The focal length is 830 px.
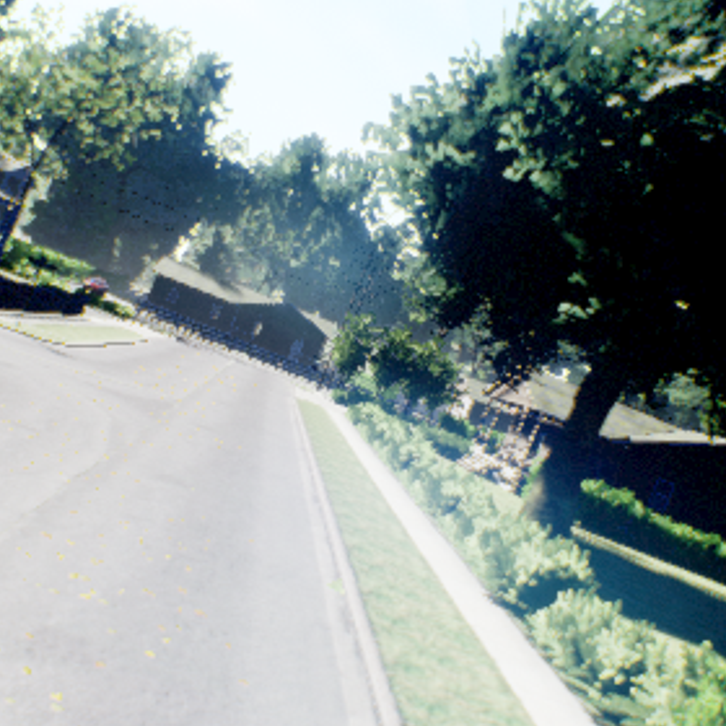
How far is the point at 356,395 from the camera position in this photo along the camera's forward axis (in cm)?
6256

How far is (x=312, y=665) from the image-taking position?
29.6 feet

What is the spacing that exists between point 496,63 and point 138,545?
2255 cm

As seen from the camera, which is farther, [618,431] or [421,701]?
[618,431]

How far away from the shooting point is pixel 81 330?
36.1 metres

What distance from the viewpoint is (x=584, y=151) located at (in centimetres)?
2123

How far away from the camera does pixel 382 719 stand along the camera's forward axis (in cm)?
823

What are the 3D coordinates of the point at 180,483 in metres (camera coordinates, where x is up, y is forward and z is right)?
(-2.21, 15.04, -3.34)

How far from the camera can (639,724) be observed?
10.2m

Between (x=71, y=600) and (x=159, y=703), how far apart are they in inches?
71.8

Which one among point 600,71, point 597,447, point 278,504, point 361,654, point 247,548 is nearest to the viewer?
point 361,654

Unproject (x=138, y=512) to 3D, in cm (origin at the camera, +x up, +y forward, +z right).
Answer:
(-220, 1212, -330)

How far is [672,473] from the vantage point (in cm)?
4363

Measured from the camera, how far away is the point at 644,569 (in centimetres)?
3234

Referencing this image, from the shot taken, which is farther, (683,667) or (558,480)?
(558,480)

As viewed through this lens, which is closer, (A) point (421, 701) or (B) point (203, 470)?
(A) point (421, 701)

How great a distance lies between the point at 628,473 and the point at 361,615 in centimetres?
3513

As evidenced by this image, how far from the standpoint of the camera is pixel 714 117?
19554 millimetres

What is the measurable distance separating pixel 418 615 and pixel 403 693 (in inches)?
132

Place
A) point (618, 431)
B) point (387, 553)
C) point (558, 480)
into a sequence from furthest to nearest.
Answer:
point (618, 431) > point (558, 480) > point (387, 553)

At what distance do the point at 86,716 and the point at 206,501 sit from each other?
8331 millimetres

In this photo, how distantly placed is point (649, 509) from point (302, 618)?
33.0 m

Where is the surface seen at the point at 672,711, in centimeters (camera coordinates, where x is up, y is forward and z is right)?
(-420, 1004, 372)
